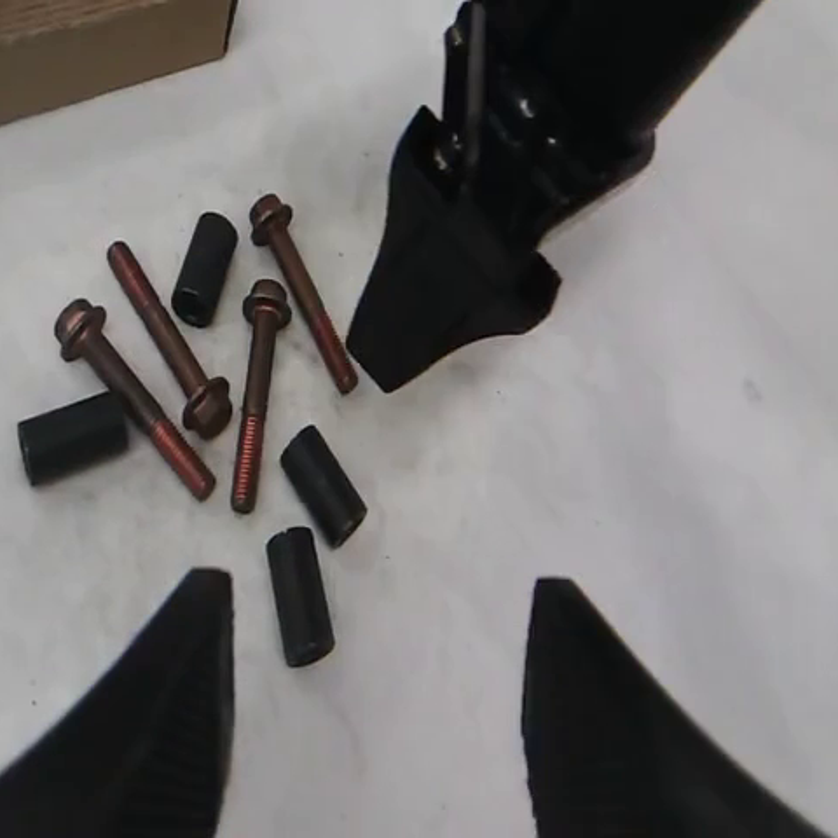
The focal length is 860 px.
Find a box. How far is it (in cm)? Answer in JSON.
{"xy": [34, 56], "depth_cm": 30.4}
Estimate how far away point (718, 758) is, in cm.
8.2
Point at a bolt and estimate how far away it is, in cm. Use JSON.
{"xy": [81, 323], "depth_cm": 27.5}
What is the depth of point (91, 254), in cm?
31.0
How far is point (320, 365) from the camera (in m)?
0.315
